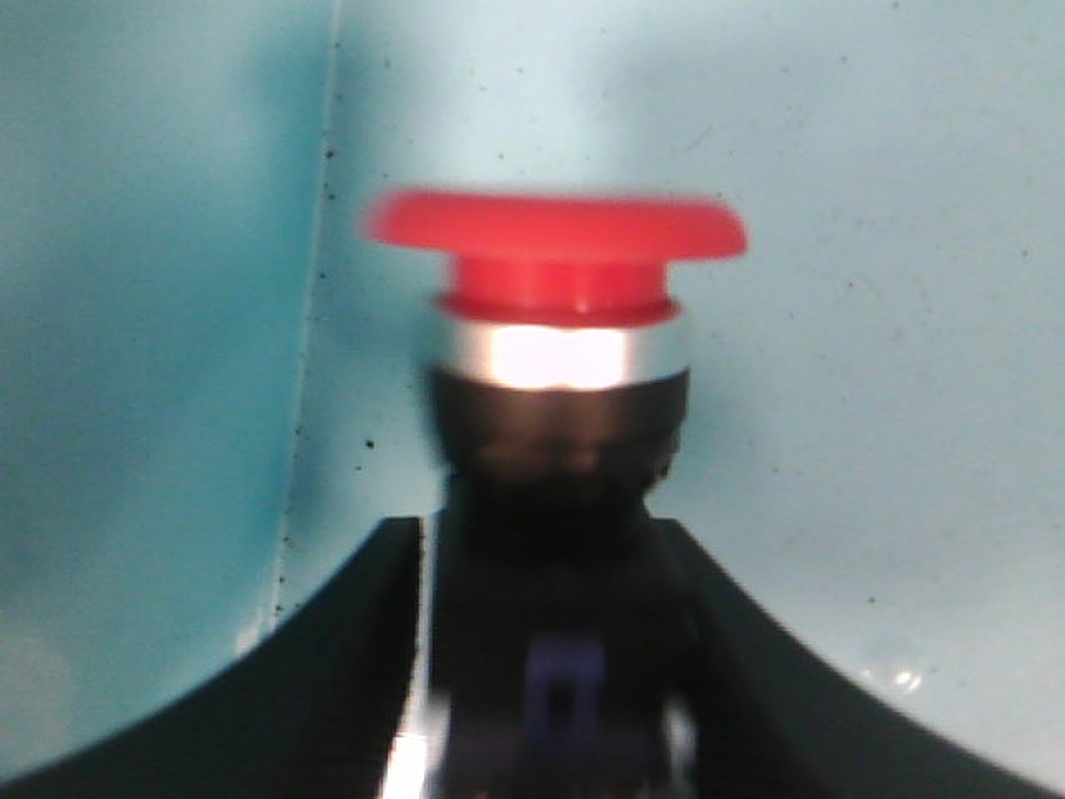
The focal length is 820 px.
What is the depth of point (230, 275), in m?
0.160
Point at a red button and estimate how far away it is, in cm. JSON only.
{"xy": [568, 262], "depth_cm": 9.3}
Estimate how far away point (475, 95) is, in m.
0.150
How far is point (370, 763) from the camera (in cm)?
8.8
